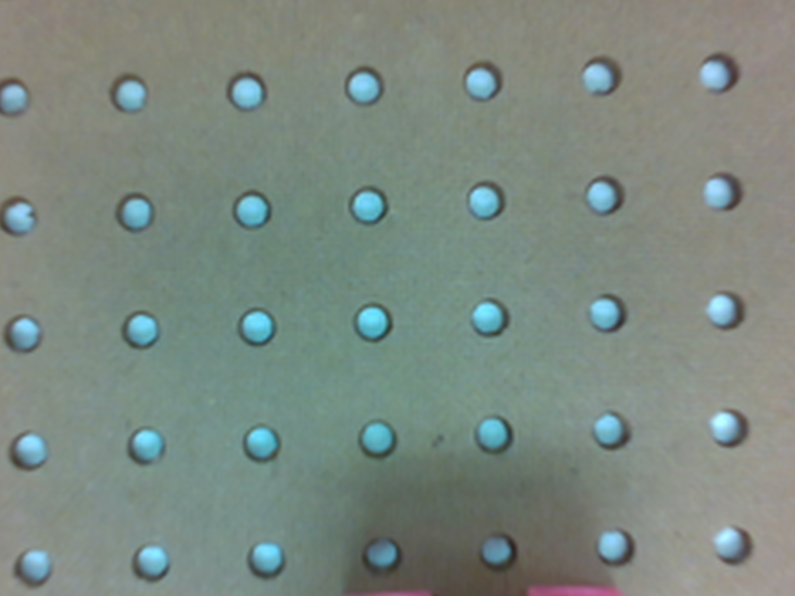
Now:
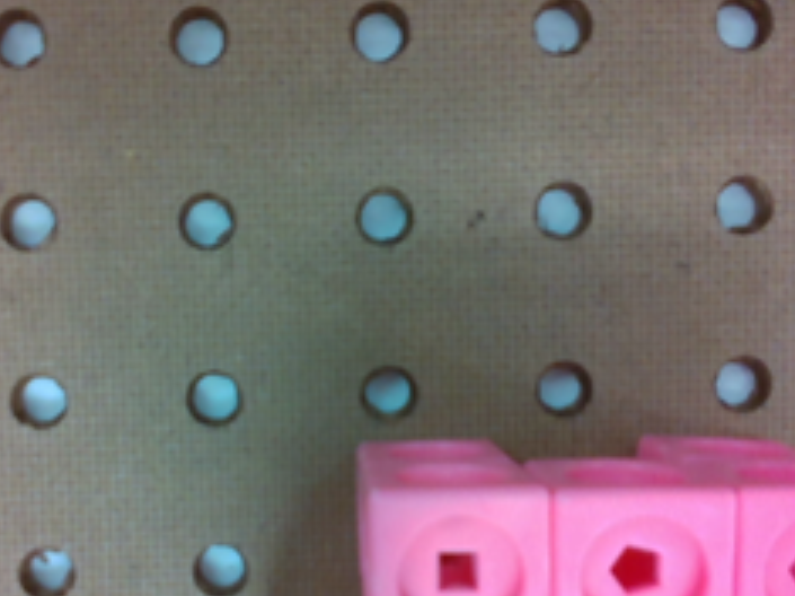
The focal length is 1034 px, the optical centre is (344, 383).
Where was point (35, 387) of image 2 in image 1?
[147, 553]
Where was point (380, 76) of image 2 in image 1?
[373, 350]
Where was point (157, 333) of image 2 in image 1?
[228, 517]
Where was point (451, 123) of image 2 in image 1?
[420, 380]
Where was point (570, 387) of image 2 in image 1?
[503, 549]
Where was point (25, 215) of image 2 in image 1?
[143, 439]
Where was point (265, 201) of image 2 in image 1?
[299, 431]
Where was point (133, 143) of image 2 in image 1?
[214, 395]
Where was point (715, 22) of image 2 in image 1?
[589, 313]
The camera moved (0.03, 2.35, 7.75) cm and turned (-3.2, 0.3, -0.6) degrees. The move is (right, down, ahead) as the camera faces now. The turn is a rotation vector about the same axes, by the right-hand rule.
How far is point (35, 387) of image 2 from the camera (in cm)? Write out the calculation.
Same point in image 1: (147, 553)
Lens distortion: small
Corrected for the turn = (147, 553) rotated by (3.2, -0.3, 0.6) degrees = (141, 492)
Disparity in x = 141 − 35 = 106 px
Pixels from centre = 141 − 344 = -203 px
Depth = (focal length × move right − pixels from centre × move ahead) / disparity = (1034 × 0.03 − (-203) × 7.75) / 106 = (31.02 − (-1573.25)) / 106 = 1604.27 / 106 = 15.1 cm
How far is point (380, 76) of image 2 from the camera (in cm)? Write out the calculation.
Same point in image 1: (373, 350)
Lens distortion: small
Corrected for the turn = (373, 350) rotated by (3.2, -0.3, 0.6) degrees = (368, 292)
Disparity in y = 292 − 76 = 216 px
Pixels from centre = 292 − 383 = -91 px
Depth = (focal length × move down − pixels from centre × move ahead) / disparity = (1034 × 2.35 − (-91) × 7.75) / 216 = (2429.9 − (-705.25)) / 216 = 3135.15 / 216 = 14.5 cm
